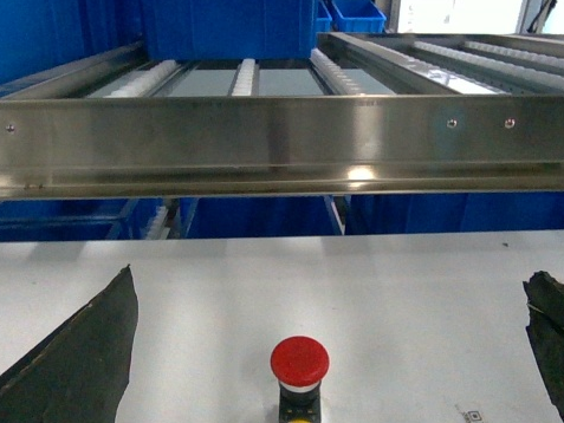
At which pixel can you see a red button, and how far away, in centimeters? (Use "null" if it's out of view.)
x=299, y=384, 29 centimeters
